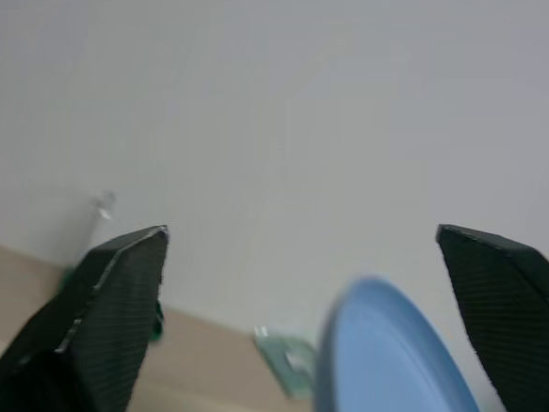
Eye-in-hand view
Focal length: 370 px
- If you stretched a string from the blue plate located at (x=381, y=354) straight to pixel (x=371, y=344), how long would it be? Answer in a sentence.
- It's about 10 mm.
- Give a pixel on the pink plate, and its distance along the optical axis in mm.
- I can't tell, because I don't see any pink plate.
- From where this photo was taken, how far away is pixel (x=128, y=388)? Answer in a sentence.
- The depth is 72 mm.
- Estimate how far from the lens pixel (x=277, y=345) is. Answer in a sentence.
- It's about 723 mm away.
